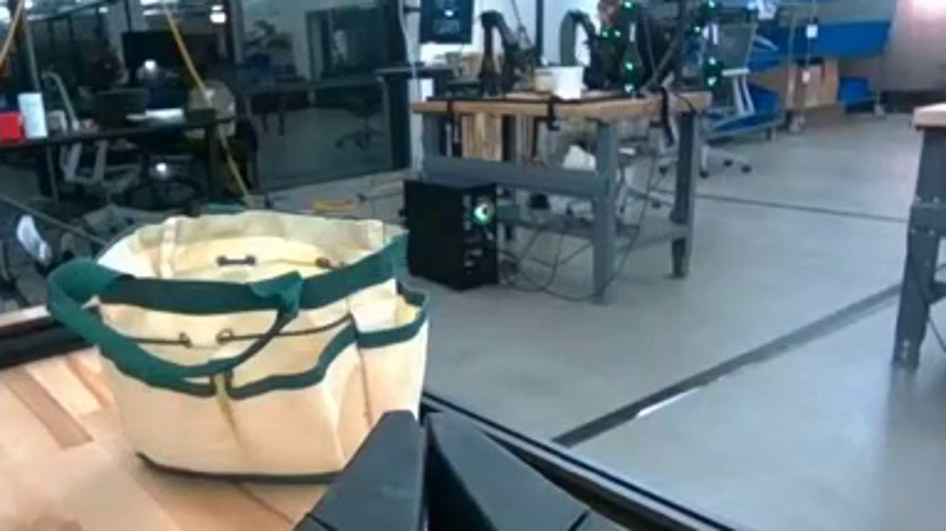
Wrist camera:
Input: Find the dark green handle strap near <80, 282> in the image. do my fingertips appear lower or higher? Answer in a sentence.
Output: In the image, the fingertips appear lower than the dark green handle strap near <80, 282>.
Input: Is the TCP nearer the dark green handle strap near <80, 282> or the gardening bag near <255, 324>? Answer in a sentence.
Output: Of the two candidates, the dark green handle strap near <80, 282> and the gardening bag near <255, 324>, the one nearest the TCP is the gardening bag.
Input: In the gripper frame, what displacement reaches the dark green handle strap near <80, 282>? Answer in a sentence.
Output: The fingertips will meet the dark green handle strap near <80, 282> after a gripper-frame move of 6.8 inches left, 3.5 inches down and 13.6 inches forward.
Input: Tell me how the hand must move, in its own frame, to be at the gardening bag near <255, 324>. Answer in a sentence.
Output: Using the gripper's own axes, the move from the fingertips to the gardening bag near <255, 324> is 2.7 inches left, 3.9 inches down and 12.1 inches forward.
